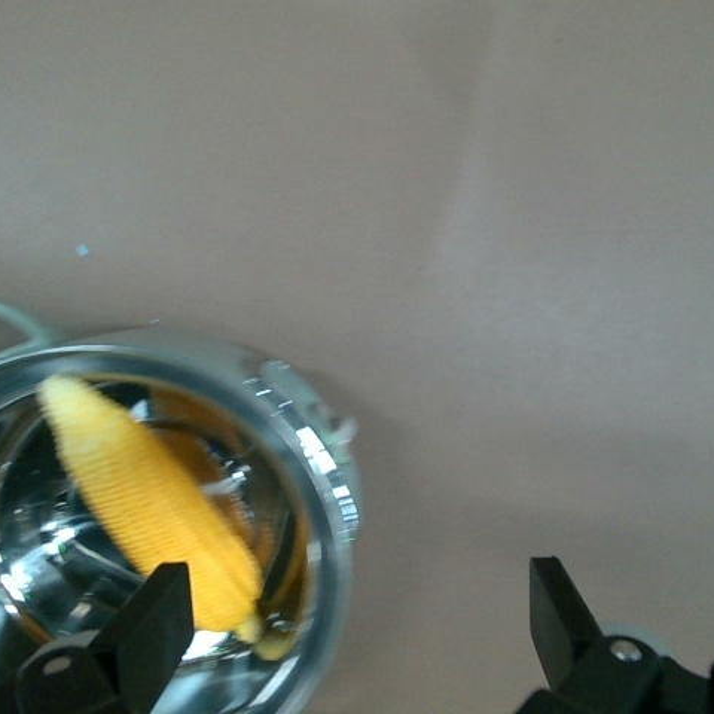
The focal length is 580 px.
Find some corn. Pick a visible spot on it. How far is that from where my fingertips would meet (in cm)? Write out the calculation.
Where the fingertips would meet: pixel (362, 568), depth ≈ 16.4 cm
Corn: pixel (148, 502), depth ≈ 27.9 cm
Forward = object depth - fingertip depth = 27.9 - 16.4 = 11.5 cm
Right of the fingertips ≈ -11.2 cm
Down from the fingertips ≈ 1.0 cm
Total distance = √(forward² + right² + down²) = √(11.5² + (-11.2)² + 1.0²) = 16.1 cm
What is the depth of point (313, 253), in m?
0.416
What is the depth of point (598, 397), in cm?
45.2
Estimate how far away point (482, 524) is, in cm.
44.7
